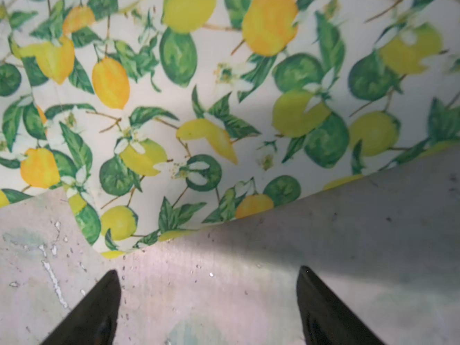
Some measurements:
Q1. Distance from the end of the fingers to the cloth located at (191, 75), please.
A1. 3.3 inches

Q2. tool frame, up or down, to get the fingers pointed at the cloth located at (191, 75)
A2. up

